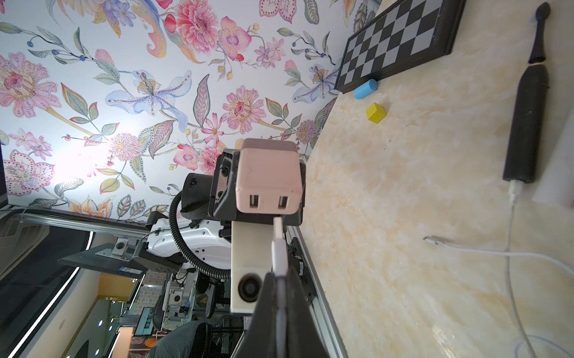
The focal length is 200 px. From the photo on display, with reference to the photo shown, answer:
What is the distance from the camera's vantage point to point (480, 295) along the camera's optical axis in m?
0.248

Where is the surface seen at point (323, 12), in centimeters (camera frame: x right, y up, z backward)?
(13.7, 47.0, -63.2)

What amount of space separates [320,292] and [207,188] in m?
0.421

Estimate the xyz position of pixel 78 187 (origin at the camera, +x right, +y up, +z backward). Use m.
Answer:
(-0.725, -0.053, -0.719)

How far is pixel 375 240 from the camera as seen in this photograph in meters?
0.407

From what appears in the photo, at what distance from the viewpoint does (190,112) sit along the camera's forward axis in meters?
0.685

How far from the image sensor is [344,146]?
580mm

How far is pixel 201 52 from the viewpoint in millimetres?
617

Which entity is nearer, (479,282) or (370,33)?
(479,282)

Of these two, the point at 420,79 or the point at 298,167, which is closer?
the point at 298,167

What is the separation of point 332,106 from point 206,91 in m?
0.455

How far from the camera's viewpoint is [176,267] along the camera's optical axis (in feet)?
1.317

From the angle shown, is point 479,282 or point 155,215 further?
point 155,215

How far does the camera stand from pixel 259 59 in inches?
25.84

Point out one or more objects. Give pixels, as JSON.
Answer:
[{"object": "screen", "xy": [145, 322]}]

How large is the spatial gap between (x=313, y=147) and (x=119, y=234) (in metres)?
0.846

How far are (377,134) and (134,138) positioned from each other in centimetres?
75.8

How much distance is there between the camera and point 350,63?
1.951 feet
